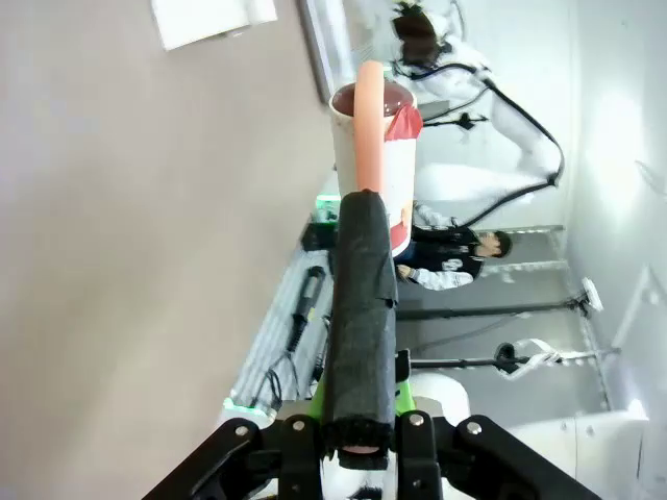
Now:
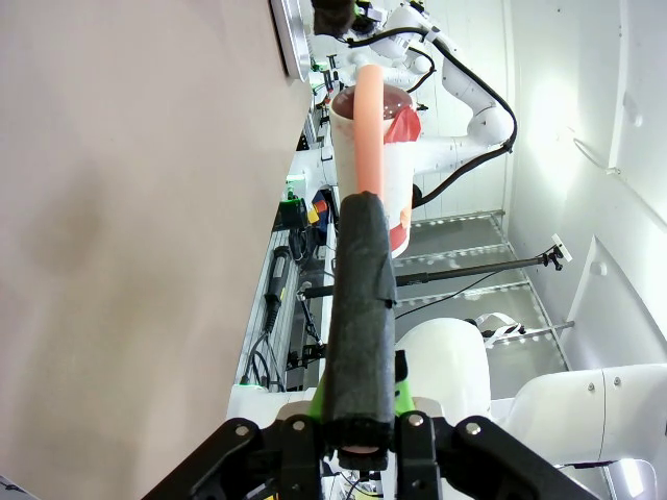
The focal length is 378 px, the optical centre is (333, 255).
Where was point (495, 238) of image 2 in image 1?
[552, 254]
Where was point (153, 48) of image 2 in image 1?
[138, 134]
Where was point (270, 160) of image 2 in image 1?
[287, 202]
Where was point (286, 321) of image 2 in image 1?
[314, 342]
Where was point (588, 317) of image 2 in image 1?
[634, 344]
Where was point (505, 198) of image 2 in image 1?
[565, 213]
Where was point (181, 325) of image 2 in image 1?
[163, 383]
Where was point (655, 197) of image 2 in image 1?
out of view
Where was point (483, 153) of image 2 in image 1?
[528, 185]
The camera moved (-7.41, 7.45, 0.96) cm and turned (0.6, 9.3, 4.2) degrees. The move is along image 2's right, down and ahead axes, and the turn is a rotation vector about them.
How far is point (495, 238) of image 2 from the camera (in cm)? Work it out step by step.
Match in image 1: (552, 254)
Lens distortion: too large to triangulate
Depth ≈ 421.3 cm
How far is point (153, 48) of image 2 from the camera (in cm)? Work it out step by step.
Match in image 1: (138, 134)
Lens distortion: too large to triangulate
Depth ≈ 23.7 cm
